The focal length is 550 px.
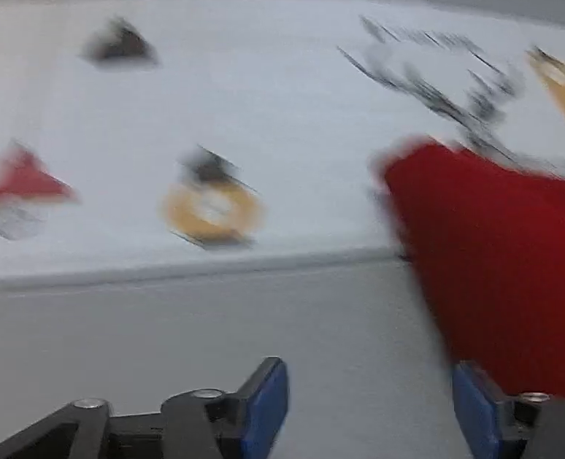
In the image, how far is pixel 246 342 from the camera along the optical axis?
298 mm

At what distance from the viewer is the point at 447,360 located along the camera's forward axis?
30.5 centimetres

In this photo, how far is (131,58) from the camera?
0.43m

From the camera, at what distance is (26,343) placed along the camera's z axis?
27.8 centimetres

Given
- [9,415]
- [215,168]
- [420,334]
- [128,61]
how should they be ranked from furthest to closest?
[128,61], [215,168], [420,334], [9,415]

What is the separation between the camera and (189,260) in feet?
1.07

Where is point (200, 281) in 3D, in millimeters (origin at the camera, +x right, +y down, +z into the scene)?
(-49, 30, 318)

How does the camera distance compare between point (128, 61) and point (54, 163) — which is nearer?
point (54, 163)

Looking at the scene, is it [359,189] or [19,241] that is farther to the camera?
[359,189]

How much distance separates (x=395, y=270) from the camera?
1.112 ft

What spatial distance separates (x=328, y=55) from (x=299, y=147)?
0.413ft

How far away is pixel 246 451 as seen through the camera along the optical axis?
0.10 meters

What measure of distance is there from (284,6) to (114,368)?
0.39 meters

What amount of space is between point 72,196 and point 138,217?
1.95 inches

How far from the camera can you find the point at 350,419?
0.914ft

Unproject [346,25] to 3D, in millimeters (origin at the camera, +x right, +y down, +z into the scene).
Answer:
(58, -201, 506)

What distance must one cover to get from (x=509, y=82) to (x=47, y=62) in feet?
1.43

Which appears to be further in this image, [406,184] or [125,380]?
[406,184]

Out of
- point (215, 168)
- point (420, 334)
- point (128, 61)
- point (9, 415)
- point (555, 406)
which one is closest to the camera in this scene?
point (555, 406)

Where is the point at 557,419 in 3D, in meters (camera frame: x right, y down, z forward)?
(0.049, 0.035, 0.085)

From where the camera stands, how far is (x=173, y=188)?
0.36 m

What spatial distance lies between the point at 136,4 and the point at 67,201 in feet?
0.80

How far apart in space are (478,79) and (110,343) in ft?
1.34
